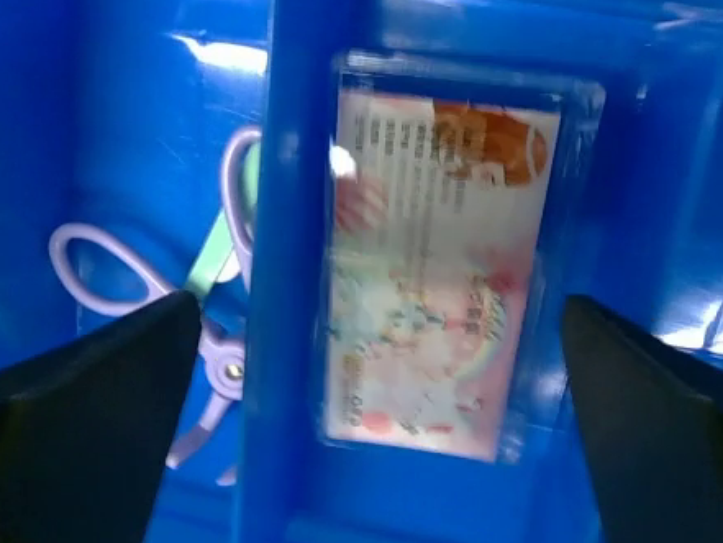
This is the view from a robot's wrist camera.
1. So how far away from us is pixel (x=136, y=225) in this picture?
approx. 0.203m
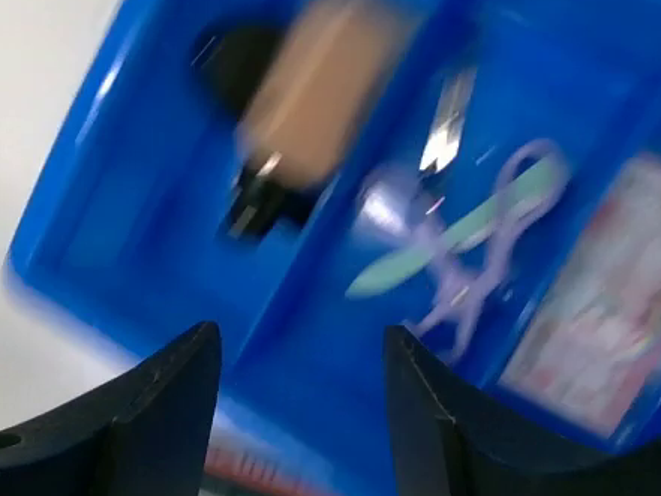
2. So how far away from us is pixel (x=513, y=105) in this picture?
approx. 0.253m
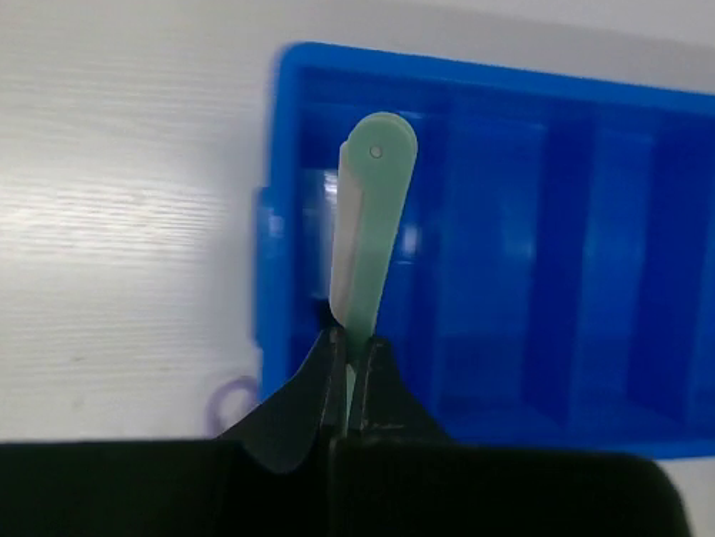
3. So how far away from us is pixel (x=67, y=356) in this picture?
approx. 0.311m
